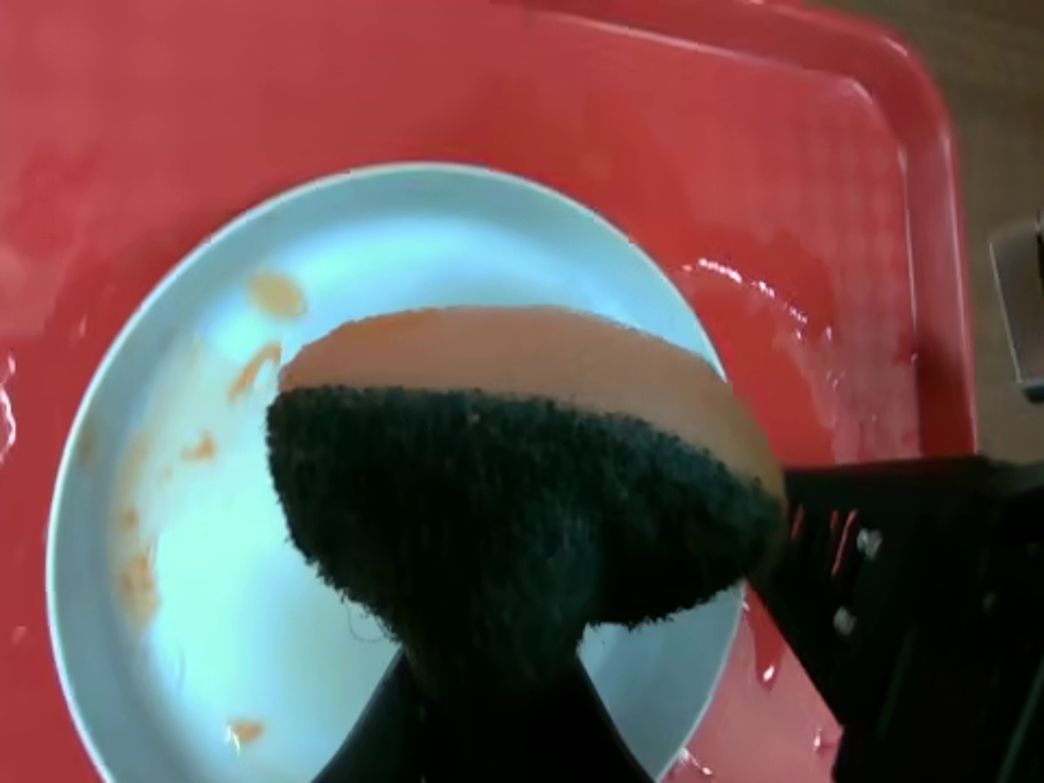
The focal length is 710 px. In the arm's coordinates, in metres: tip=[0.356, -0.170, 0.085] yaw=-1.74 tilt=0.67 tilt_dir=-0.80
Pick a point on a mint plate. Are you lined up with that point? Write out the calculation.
Mint plate: pixel (209, 568)
Spot straight below the gripper: (328, 548)
Offset right in the image ≈ -0.029 m
Offset up in the image ≈ -0.003 m
Image right, in the arm's axes = (cos(yaw), sin(yaw)) = (cos(-1.74), sin(-1.74)) = (-0.168, -0.986)
Image up, in the arm's axes = (-sin(yaw), cos(yaw)) = (0.986, -0.168)
Move = offset right · image right + offset up · image up = -0.029 · (-0.168, -0.986) + (-0.003) · (0.986, -0.168) = (0.002, 0.029) m
New position = tip + move = (0.356, -0.170) + (0.002, 0.029) = (0.358, -0.141) m
Length of the move = √(0.002² + 0.029²) = 0.029 m
Lined up (within 0.02 m)? 0.029 ≥ 0.02, so no
